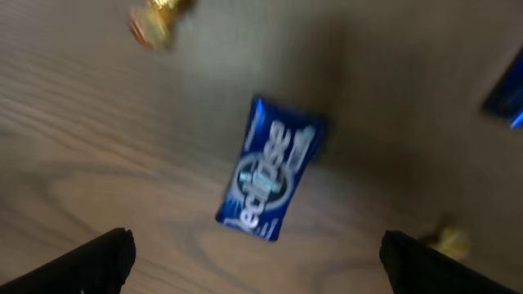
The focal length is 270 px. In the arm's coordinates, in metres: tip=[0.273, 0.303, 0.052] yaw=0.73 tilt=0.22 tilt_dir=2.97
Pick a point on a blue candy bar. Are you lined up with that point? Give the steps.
Blue candy bar: pixel (270, 168)
Going straight down, the gripper lands at: (272, 185)
Offset right in the picture ≈ -0.002 m
Offset up in the picture ≈ 0.010 m
Picture right, in the arm's axes = (cos(yaw), sin(yaw)) = (cos(0.73), sin(0.73)) = (0.745, 0.667)
Picture up, in the arm's axes = (-sin(yaw), cos(yaw)) = (-0.667, 0.745)
Move = offset right × picture right + offset up × picture up = -0.002 × (0.745, 0.667) + 0.010 × (-0.667, 0.745) = (-0.008, 0.006) m
Target = tip + move = (0.273, 0.303) + (-0.008, 0.006) = (0.265, 0.309) m
Distance to move = √((-0.008)² + 0.006²) = 0.010 m
Lined up (within 0.02 m)? 0.010 < 0.02, so yes
